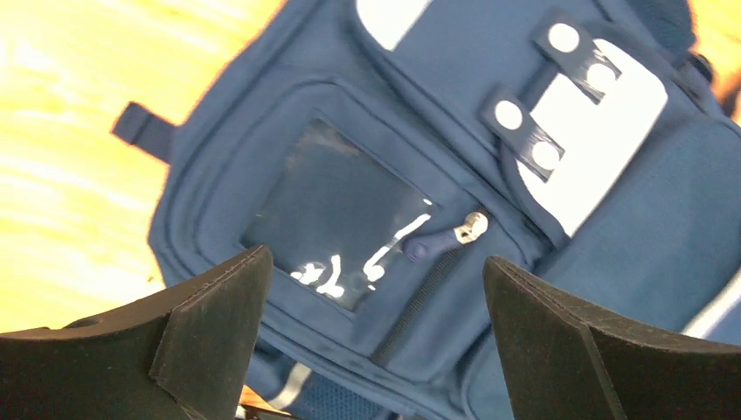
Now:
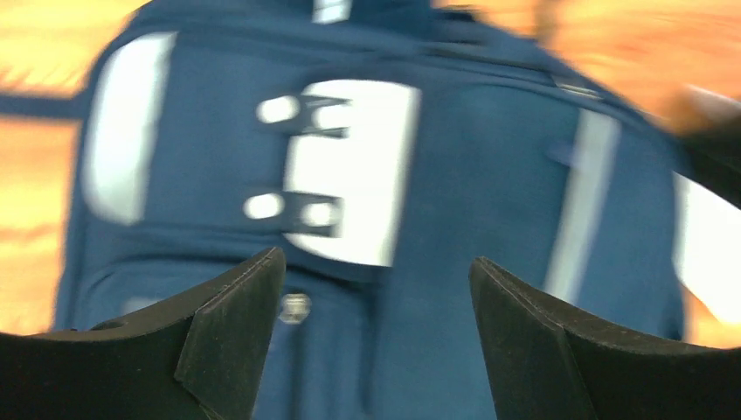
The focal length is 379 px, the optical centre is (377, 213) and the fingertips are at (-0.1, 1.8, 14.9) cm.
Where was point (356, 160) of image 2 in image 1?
[598, 125]
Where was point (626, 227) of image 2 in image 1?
out of view
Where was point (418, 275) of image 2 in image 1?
[591, 255]
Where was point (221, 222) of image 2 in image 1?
[455, 105]
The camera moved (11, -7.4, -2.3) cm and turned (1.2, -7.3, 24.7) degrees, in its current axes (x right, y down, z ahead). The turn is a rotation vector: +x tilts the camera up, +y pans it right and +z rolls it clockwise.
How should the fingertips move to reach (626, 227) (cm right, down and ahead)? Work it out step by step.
Same point in image 1: out of view, so can't triangulate
Depth by eye: about 23.0 cm
Right of the camera: about 15.4 cm
Down from the camera: about 0.8 cm
From the fingertips = (right, down, depth) - fingertips = (15.4, 0.8, 23.0) - (-0.1, 1.8, 14.9) = (15.5, -1.0, 8.1) cm
If I closed now, would that point be between the fingertips? no
